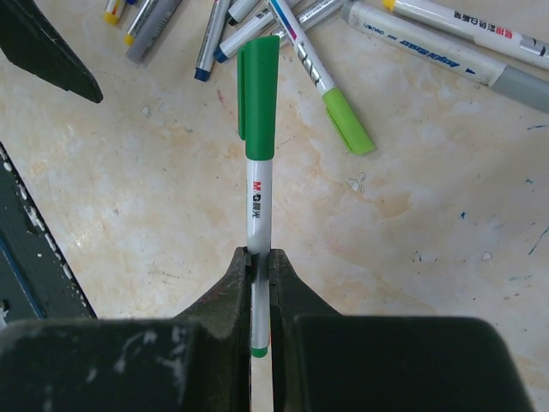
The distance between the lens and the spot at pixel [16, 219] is 0.337 meters.
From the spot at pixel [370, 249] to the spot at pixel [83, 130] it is 0.259 meters.
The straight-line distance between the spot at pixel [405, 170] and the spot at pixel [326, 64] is 0.081 meters.
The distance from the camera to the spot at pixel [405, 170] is 0.197 meters.
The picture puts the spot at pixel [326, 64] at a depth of 0.207 meters.
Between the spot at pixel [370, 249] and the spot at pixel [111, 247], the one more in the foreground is the spot at pixel [370, 249].
